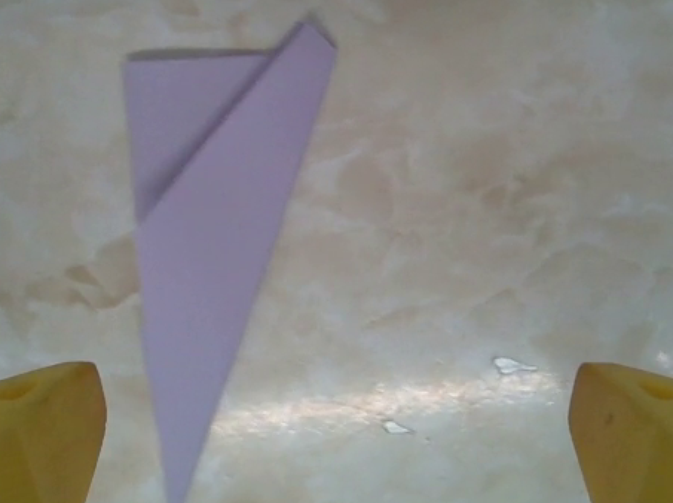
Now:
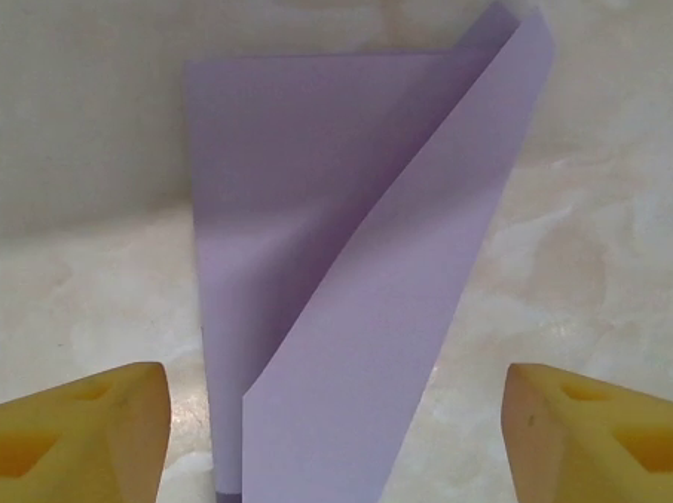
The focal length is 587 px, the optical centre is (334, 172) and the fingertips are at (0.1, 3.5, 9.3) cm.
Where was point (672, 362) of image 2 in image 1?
[450, 263]
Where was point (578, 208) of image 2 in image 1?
[366, 150]
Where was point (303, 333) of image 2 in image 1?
[166, 211]
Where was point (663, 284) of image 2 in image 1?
[435, 204]
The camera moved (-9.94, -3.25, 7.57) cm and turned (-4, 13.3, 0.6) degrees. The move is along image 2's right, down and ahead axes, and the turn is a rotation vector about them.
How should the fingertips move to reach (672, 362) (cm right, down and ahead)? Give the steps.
In image 1: (450, 263)
Lens distortion: small
Without the rotation = (450, 263) rotated by (4, -13.3, -0.6) degrees = (313, 219)
Disparity in x = 313 − 672 = -359 px
Pixels from centre = 313 − 334 = -21 px
Depth = (focal length × move right − pixels from centre × move ahead) ÷ disparity = (587 × (-9.94) − (-21) × 7.57) ÷ (-359) = (-5834.78 − (-158.97)) ÷ (-359) = -5675.81 ÷ (-359) = 15.8 cm
Right of the camera = (x − centre x) × depth ÷ focal length = (672 − 334) × 15.8 ÷ 587 = 9.1 cm
Down from the camera = (y − centre y) × depth ÷ focal length = (362 − 172) × 15.8 ÷ 587 = 5.1 cm
From the fingertips = (right, down, depth) − fingertips = (9.1, 5.1, 15.8) − (0.1, 3.5, 9.3) = (9.0, 1.6, 6.5) cm
Between the fingers? no
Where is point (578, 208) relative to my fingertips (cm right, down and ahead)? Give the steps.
In image 1: (366, 150)
Lens distortion: small
Without the rotation = (366, 150) rotated by (4, -13.3, -0.6) degrees = (228, 108)
Disparity in x = 228 − 578 = -350 px
Pixels from centre = 228 − 334 = -106 px
Depth = (focal length × move right − pixels from centre × move ahead) ÷ disparity = (587 × (-9.94) − (-106) × 7.57) ÷ (-350) = (-5834.78 − (-802.42)) ÷ (-350) = -5032.36 ÷ (-350) = 14.4 cm
Right of the camera = (x − centre x) × depth ÷ focal length = (578 − 334) × 14.4 ÷ 587 = 6.0 cm
Down from the camera = (y − centre y) × depth ÷ focal length = (208 − 172) × 14.4 ÷ 587 = 0.9 cm
From the fingertips = (right, down, depth) − fingertips = (6.0, 0.9, 14.4) − (0.1, 3.5, 9.3) = (5.9, -2.6, 5.1) cm
Between the fingers? no
